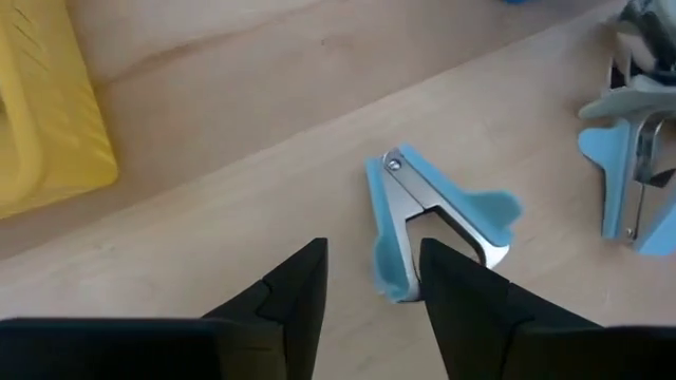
please estimate depth for the spot at 301,17
No need to be exact. The camera is 0.14 m from the spot at 301,17.
What's the distance to the light-blue staple remover at 437,207 from the camera position? No need to be exact. Roughly 0.12 m from the viewpoint.
How far does the spot at 334,118 lie from the point of view of this shot? No need to be exact. Looks like 0.14 m.
Let me know the depth of the spot at 71,269. No need to be exact. Approximately 0.12 m.
Depth to the spot at 584,185, please. No need to be exact. 0.15 m from the camera.
How far from the camera would you say the spot at 43,203 is? No need to be exact. The spot at 43,203 sits about 0.11 m away.
Find the depth of the spot at 102,188. No need to be exact. I'd estimate 0.13 m.
Give the depth of the spot at 585,259 relative to the camera. No need to be exact. Around 0.14 m.
